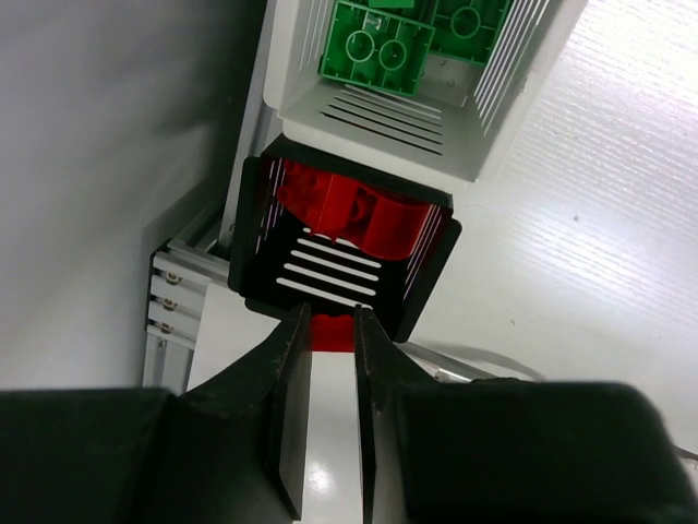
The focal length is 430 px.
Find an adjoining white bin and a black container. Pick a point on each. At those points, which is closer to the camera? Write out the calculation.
Adjoining white bin: pixel (444, 137), depth ≈ 18.1 cm
Black container: pixel (277, 259), depth ≈ 21.9 cm
Depths: 18.1 < 21.9
Answer: adjoining white bin
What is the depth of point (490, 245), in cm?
27.8
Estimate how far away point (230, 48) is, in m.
0.35
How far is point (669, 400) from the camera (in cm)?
3.3
